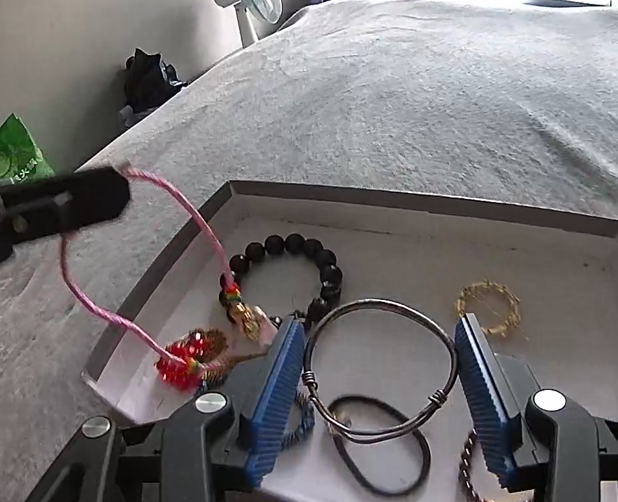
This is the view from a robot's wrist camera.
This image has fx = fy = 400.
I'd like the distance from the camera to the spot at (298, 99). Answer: 475 mm
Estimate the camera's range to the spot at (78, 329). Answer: 283 mm
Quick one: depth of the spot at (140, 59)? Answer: 1243 mm
